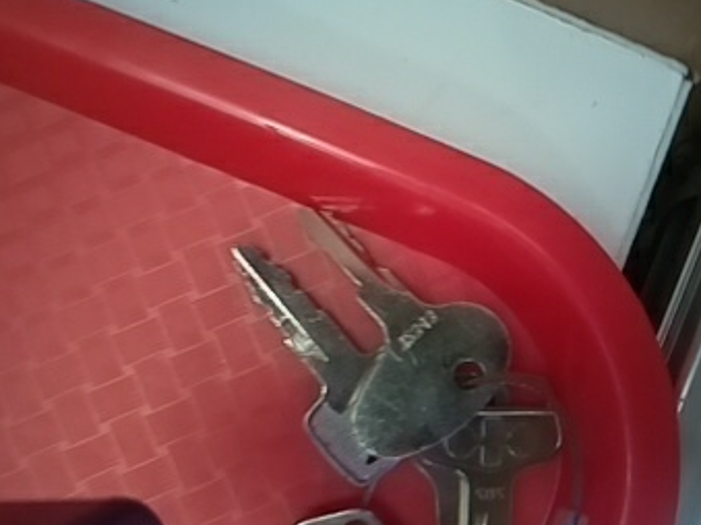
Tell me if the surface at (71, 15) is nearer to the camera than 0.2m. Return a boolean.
True
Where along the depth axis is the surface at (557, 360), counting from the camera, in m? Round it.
0.12m.
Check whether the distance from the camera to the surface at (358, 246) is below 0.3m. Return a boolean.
True
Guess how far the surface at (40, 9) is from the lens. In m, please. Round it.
0.13m.
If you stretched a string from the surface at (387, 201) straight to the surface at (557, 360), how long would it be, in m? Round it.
0.04m.
